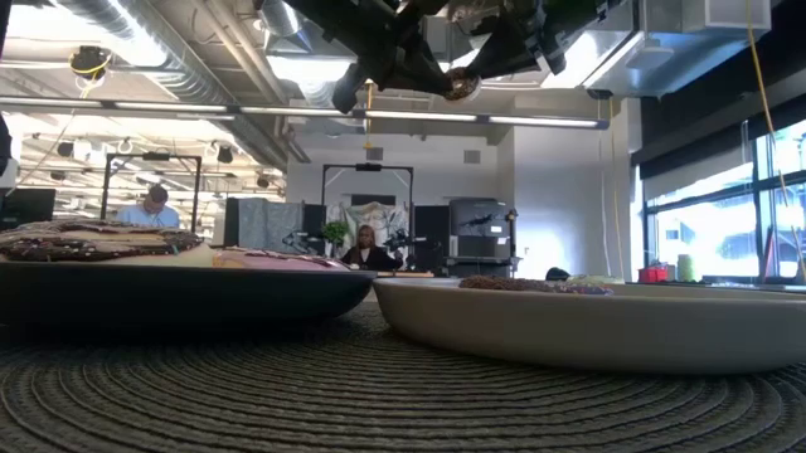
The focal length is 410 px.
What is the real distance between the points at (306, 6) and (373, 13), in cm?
6.1
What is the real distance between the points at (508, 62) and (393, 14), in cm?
12.7
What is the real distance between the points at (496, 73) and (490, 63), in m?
0.025
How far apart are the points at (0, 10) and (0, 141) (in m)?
0.127
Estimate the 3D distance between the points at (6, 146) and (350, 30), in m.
0.356
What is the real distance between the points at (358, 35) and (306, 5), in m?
0.052
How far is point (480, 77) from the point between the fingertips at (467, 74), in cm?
1.4
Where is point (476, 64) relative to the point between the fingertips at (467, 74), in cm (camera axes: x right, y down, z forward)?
0.7, -0.4, -1.9
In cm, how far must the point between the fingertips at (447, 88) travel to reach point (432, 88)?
2.2
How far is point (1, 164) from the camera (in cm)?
40.4
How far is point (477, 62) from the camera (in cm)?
44.6
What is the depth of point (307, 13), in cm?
38.1
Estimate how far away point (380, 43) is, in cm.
39.6
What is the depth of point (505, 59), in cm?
42.2
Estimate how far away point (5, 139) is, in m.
0.401
